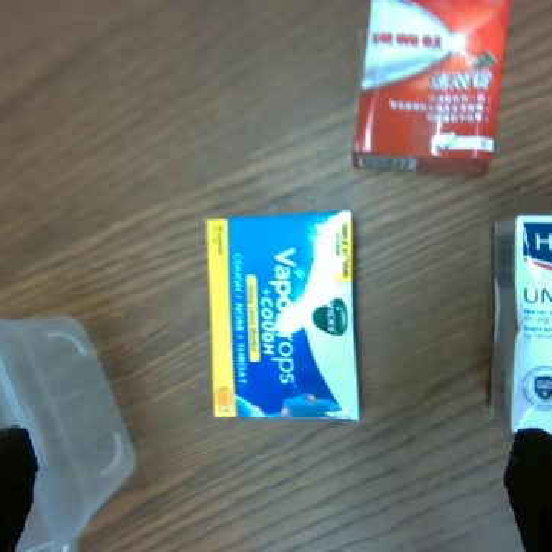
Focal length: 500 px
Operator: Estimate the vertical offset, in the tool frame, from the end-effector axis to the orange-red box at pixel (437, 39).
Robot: Up 75 millimetres
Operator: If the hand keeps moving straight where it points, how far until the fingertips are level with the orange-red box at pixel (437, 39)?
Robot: 210 millimetres
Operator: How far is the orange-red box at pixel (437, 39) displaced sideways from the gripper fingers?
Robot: Right 88 millimetres
